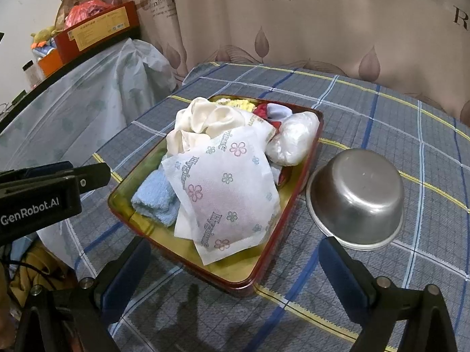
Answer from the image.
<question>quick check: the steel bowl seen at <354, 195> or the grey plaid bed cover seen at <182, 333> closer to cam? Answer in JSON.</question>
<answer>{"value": "grey plaid bed cover"}</answer>
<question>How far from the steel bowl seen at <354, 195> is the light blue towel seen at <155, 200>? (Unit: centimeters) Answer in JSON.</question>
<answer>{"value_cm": 19.6}</answer>
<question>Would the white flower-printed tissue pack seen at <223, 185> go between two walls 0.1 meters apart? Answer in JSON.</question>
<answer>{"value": true}</answer>
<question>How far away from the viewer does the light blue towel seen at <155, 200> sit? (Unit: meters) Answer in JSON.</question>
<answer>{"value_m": 0.206}</answer>
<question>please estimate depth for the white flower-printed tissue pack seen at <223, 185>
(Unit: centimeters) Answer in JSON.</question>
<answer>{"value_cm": 16.2}</answer>
